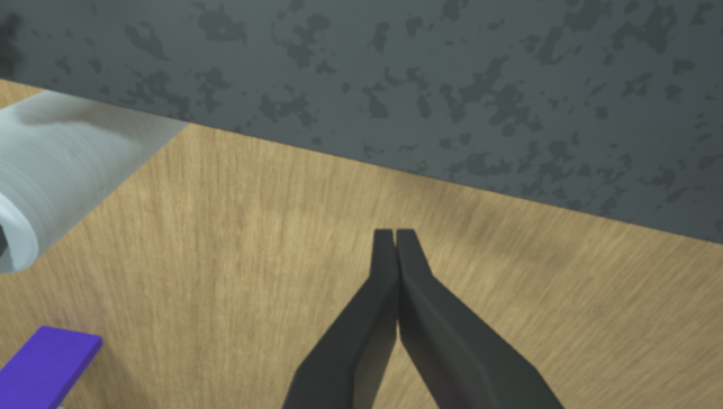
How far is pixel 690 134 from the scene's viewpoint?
185 millimetres

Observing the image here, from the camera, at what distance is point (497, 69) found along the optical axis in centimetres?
17.4

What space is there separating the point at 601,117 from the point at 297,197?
870 mm

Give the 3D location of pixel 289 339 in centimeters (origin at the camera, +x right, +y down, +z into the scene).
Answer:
(-25.9, 48.7, 137.9)

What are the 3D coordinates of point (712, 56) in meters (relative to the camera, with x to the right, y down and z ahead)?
(0.158, -0.067, 0.163)

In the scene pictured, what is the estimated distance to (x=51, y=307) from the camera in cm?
136.1

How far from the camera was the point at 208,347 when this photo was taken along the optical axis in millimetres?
1442

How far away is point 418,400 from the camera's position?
156.5 centimetres

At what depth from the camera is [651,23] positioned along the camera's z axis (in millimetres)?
157

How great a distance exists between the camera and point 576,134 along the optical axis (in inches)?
7.47

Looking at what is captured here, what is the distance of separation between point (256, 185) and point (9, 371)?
1.113 metres

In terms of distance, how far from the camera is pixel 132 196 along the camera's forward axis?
104.1cm

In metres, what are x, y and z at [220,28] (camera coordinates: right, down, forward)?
(-0.065, -0.082, 0.172)

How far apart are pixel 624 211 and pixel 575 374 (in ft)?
4.825

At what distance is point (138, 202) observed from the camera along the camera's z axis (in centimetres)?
105.3
